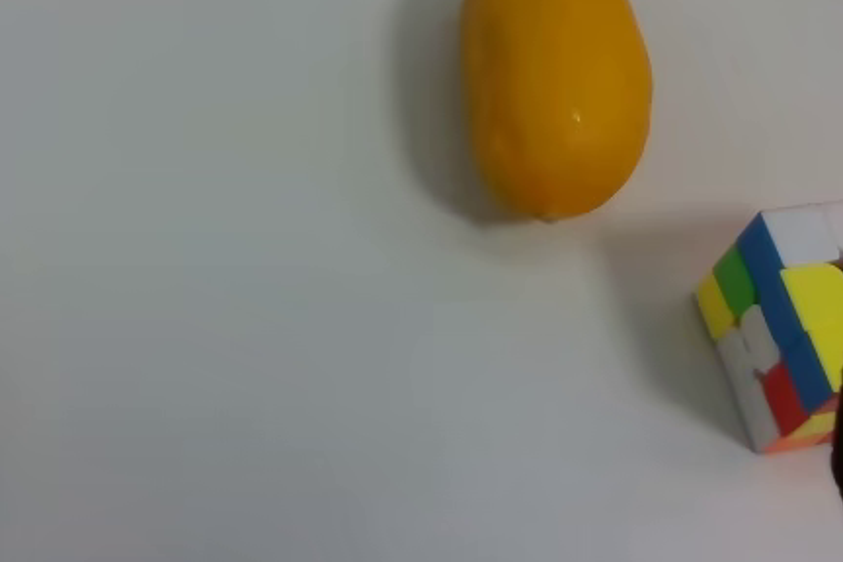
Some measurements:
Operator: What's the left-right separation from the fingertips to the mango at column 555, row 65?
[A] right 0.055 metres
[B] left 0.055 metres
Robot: A
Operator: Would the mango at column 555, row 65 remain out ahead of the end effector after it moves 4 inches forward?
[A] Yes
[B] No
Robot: A
